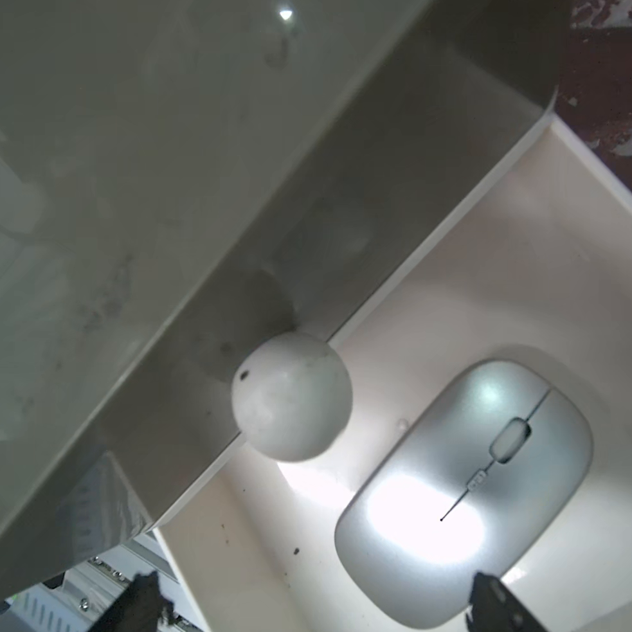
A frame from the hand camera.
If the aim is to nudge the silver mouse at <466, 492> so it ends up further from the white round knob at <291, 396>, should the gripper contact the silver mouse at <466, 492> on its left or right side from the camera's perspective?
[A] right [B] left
B
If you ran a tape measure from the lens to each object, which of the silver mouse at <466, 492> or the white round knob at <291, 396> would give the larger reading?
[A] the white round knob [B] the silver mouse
B
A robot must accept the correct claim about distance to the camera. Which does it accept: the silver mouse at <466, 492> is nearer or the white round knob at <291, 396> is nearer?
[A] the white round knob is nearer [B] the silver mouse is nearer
A
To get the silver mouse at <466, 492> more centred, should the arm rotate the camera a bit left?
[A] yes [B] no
B
